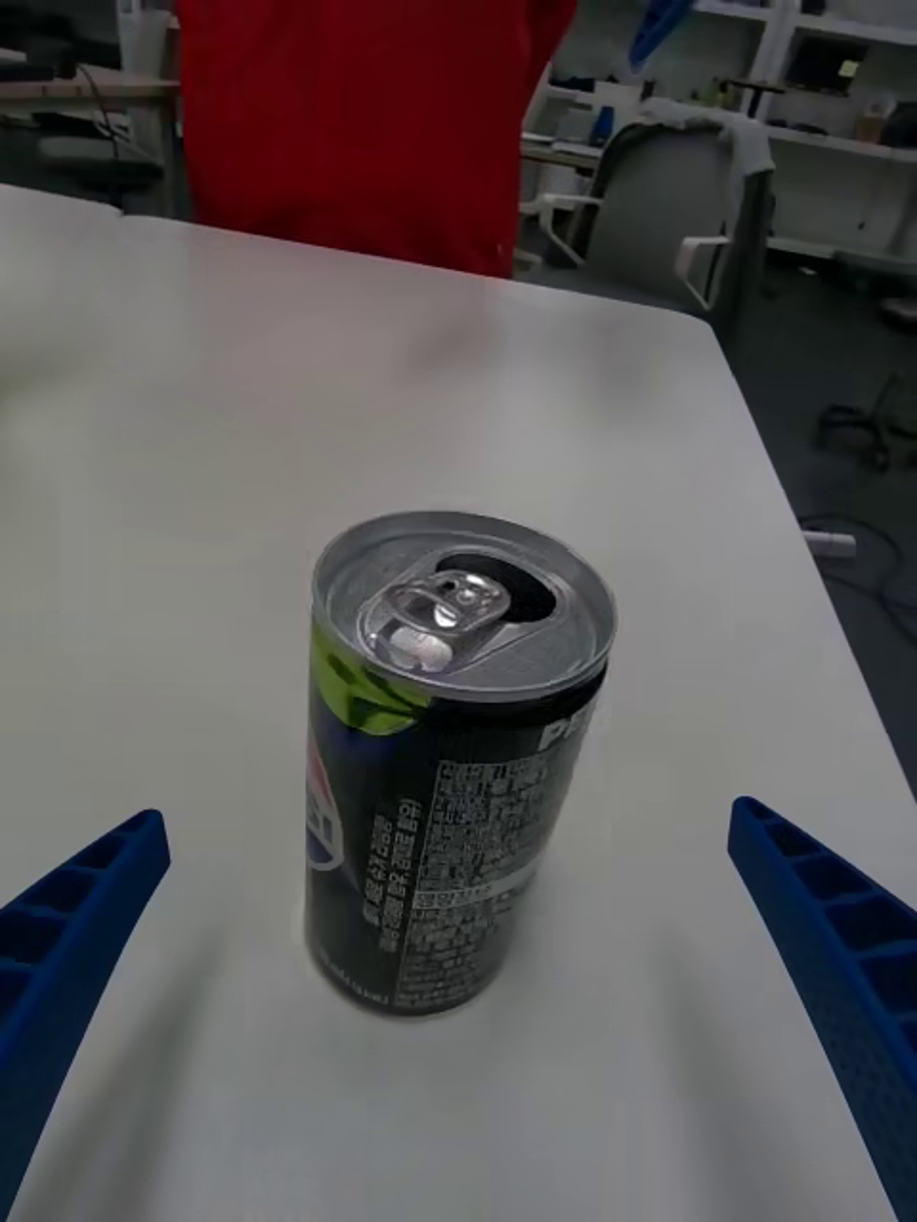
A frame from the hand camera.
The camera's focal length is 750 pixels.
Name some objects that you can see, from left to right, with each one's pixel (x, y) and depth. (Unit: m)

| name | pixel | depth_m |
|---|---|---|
| wooden desk | [92, 86] | 2.024 |
| black soda can | [459, 661] | 0.117 |
| wooden desk | [535, 151] | 2.906 |
| gray office chair | [677, 218] | 2.257 |
| white shelf | [847, 146] | 4.397 |
| white shelf | [891, 260] | 4.793 |

